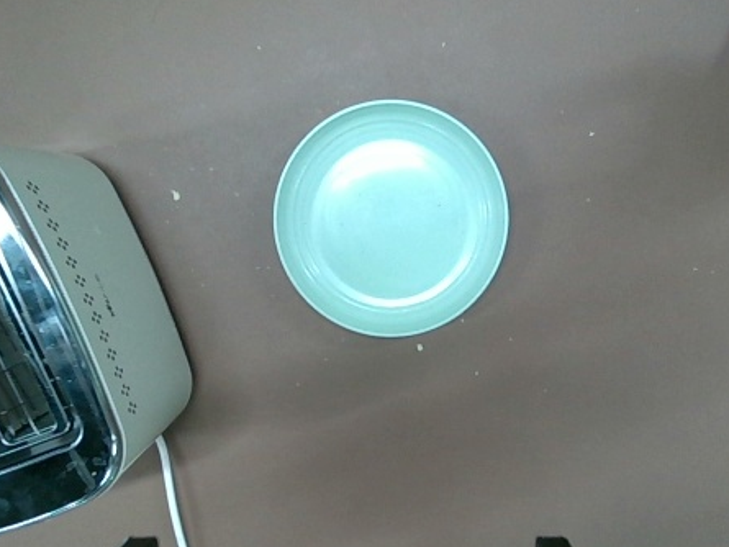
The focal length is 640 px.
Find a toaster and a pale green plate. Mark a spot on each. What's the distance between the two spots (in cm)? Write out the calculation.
Toaster: at (90, 287), depth ≈ 42.9 cm
Pale green plate: at (389, 218), depth ≈ 55.1 cm
Difference in the image plane ≈ 21.2 cm
Depth difference = 55.1 − 42.9 = 12.2 cm
Total distance = √(difference in the image plane² + depth difference²) = √(21.2² + 12.2²) = 24.5 cm
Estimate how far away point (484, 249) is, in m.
0.55
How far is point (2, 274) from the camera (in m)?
0.38
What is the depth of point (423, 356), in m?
0.58
